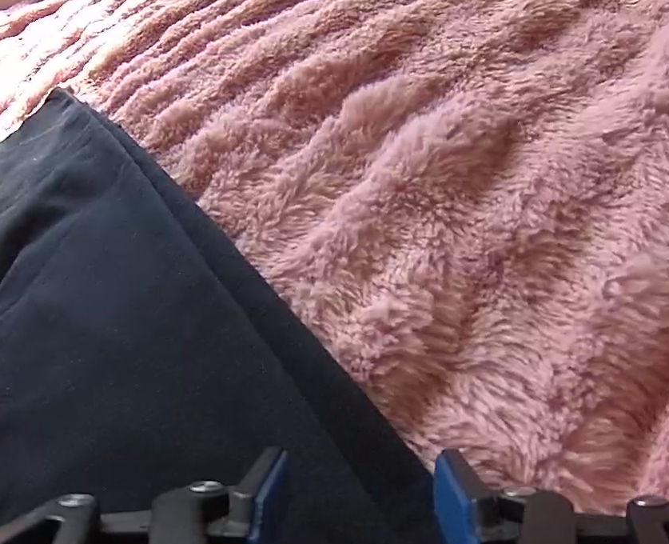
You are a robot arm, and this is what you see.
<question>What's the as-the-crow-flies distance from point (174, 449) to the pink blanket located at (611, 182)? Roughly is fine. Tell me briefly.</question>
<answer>~20 centimeters</answer>
